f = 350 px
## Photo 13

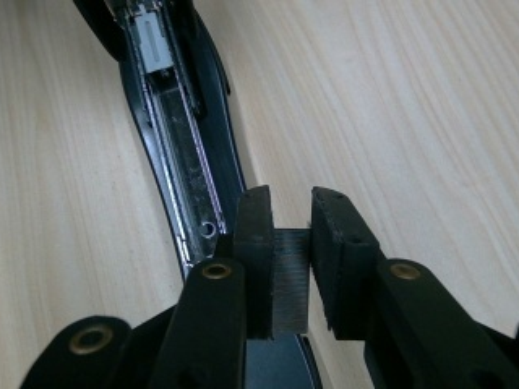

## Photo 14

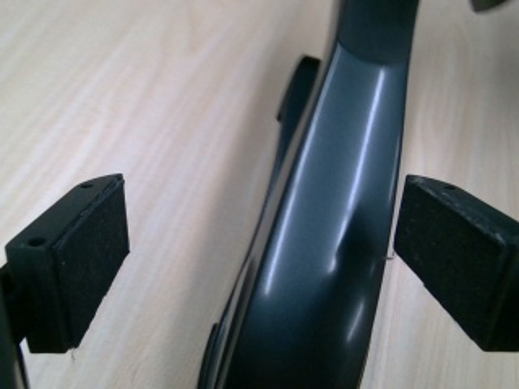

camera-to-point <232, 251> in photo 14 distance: 0.182m
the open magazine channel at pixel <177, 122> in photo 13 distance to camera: 0.158m
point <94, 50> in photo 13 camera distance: 0.203m
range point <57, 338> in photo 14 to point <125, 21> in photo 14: 0.245m
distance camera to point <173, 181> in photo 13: 0.160m
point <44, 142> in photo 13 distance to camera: 0.193m
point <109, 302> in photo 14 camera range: 0.161m
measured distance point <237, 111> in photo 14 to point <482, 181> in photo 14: 0.163m
